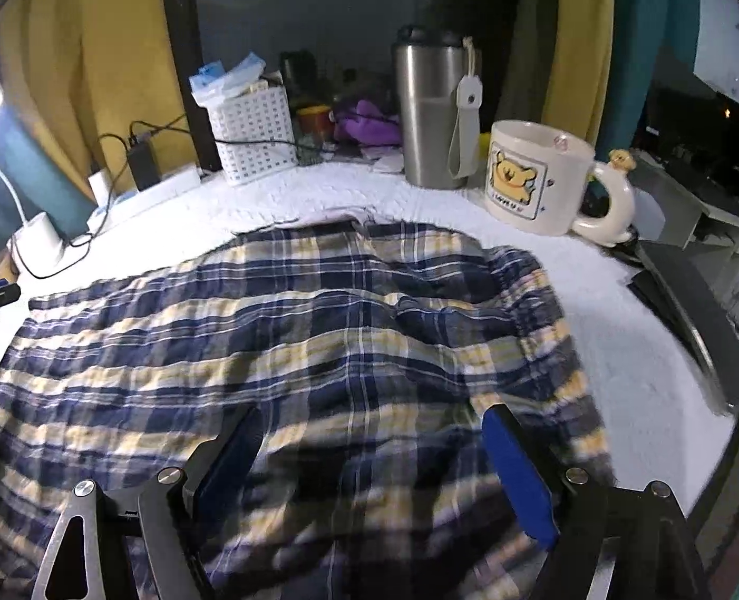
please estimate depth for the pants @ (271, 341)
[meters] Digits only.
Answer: 0.16
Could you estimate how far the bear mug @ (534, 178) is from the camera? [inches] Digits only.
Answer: 9
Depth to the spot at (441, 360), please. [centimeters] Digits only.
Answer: 13
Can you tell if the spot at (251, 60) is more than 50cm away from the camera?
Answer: no
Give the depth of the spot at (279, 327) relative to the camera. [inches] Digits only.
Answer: 6
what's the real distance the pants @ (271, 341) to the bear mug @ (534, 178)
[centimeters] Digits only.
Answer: 23
